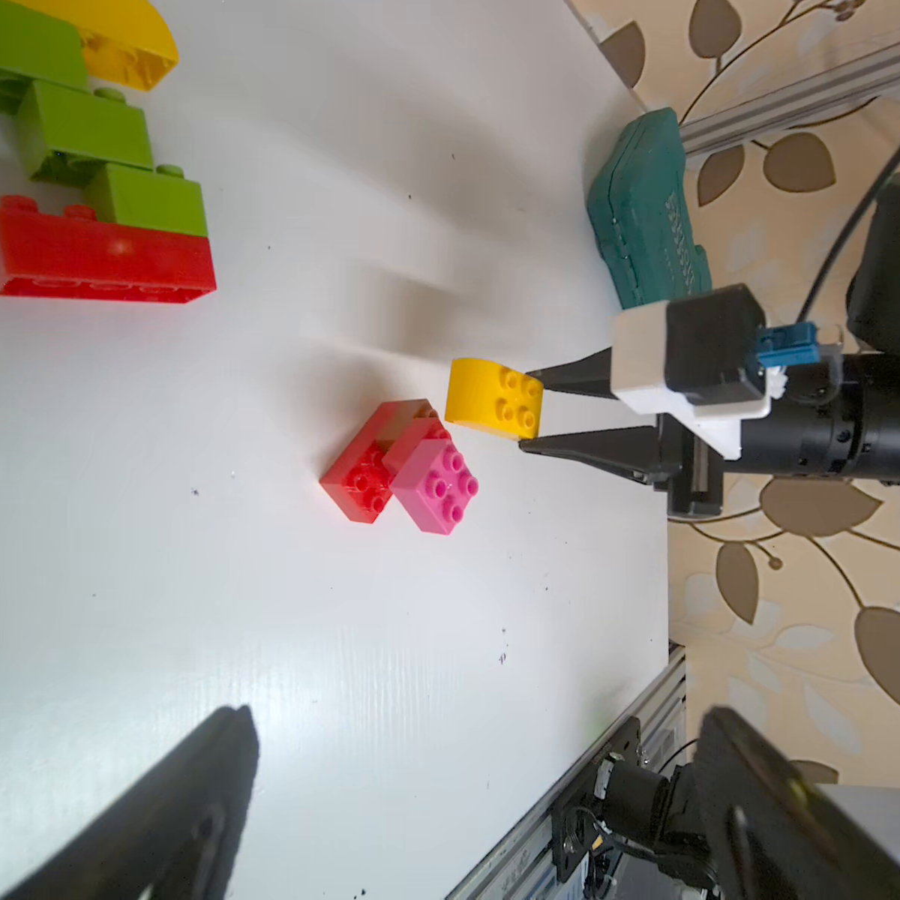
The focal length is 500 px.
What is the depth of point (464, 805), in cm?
36.8
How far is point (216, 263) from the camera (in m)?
0.232
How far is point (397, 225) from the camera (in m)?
0.319
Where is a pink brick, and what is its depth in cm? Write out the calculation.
Pixel: (436, 485)
Edges: (411, 454), (461, 518)
Size in the image = √((461 - 411)² + (518 - 454)²) = 81 px
Actual size ≈ 4.5 cm
Distance = focal length · actual size / size in the image = 500 · 4.5 / 81 = 27.8 cm
